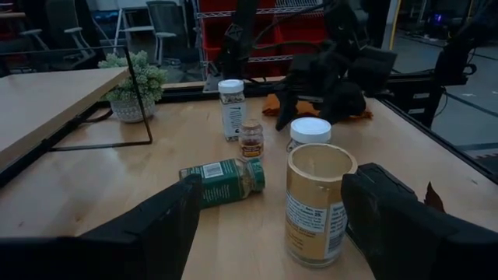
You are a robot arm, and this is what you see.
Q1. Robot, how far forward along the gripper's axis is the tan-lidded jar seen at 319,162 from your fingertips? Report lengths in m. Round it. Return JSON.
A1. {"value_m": 0.12}

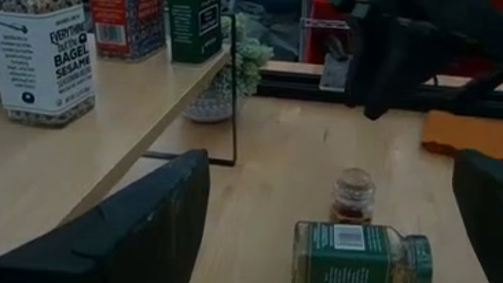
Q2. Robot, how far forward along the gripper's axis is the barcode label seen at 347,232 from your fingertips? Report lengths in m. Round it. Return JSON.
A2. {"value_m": 0.20}

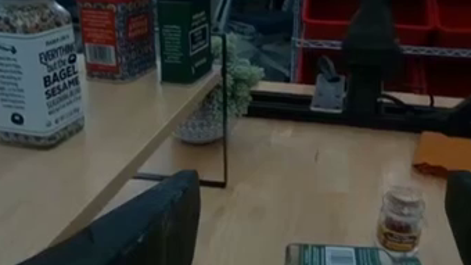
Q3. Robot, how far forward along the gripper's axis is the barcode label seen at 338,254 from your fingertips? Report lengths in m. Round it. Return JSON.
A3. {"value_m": 0.20}

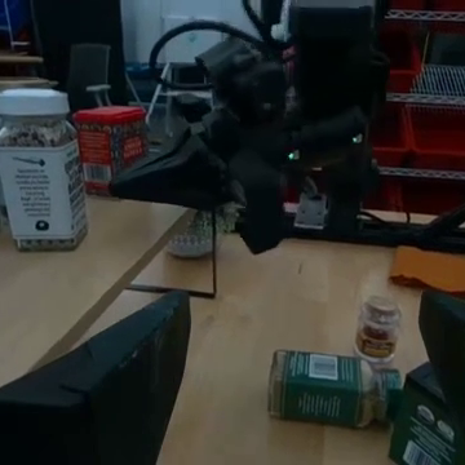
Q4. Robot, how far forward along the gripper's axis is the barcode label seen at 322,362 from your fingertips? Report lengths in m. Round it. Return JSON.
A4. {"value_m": 0.20}

